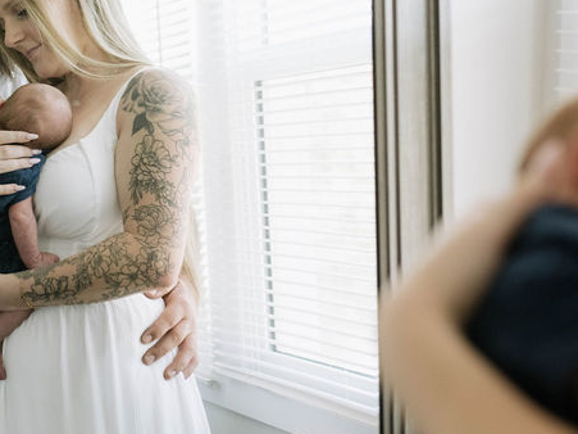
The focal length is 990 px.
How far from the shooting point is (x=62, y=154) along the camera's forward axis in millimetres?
1326

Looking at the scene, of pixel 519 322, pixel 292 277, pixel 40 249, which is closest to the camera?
pixel 519 322

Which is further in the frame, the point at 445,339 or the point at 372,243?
the point at 372,243

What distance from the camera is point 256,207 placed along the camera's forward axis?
157 cm

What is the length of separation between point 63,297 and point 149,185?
194mm

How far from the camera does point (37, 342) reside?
4.48 feet

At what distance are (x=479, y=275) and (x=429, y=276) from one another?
28mm

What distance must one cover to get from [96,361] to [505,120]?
86 centimetres

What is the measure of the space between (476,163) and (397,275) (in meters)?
0.27

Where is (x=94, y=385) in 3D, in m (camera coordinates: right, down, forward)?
(-0.27, 0.24, 1.39)

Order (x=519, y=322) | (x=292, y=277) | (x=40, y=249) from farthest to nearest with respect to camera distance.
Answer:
1. (x=292, y=277)
2. (x=40, y=249)
3. (x=519, y=322)

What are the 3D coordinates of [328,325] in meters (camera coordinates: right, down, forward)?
(0.07, 0.18, 1.67)

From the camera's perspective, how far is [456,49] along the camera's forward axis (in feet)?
5.68

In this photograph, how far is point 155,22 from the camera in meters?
1.44

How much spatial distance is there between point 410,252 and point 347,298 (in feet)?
0.43

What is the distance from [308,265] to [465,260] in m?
1.09

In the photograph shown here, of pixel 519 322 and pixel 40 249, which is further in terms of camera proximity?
pixel 40 249

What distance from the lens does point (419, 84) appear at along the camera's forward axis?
5.45 ft

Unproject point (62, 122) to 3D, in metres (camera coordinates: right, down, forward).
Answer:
(-0.30, -0.13, 1.32)

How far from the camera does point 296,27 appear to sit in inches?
63.2

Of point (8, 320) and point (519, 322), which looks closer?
point (519, 322)

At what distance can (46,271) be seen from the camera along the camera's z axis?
1.35 m

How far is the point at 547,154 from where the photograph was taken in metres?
0.59
